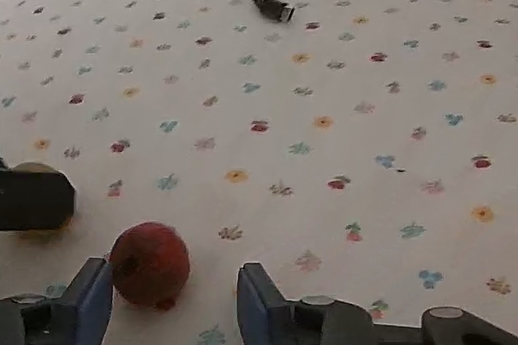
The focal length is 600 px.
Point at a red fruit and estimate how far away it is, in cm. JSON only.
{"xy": [149, 257], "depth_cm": 16.2}
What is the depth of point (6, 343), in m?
0.08
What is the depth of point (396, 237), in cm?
17.4
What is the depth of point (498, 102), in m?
0.22
